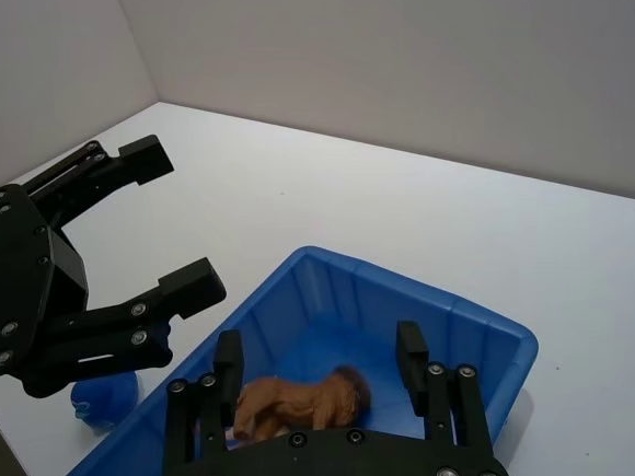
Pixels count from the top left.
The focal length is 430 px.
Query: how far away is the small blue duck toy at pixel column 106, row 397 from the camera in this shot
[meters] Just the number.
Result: 0.314
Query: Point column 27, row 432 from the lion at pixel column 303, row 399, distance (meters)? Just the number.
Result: 0.244
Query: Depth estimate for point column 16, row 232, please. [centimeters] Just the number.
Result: 16.1
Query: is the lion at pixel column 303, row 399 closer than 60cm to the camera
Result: yep
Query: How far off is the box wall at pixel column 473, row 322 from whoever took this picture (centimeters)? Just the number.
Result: 26.7
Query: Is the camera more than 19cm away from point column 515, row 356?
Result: yep
